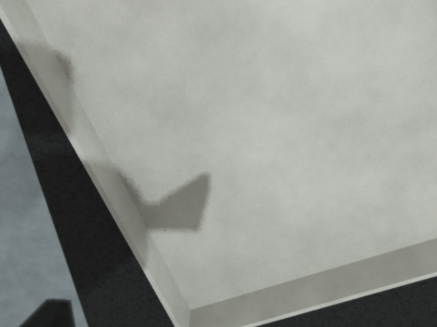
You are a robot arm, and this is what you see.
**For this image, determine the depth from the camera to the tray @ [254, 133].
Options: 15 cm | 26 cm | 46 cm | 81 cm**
26 cm

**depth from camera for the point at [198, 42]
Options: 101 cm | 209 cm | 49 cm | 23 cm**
23 cm

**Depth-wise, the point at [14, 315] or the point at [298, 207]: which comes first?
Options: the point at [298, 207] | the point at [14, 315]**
the point at [298, 207]

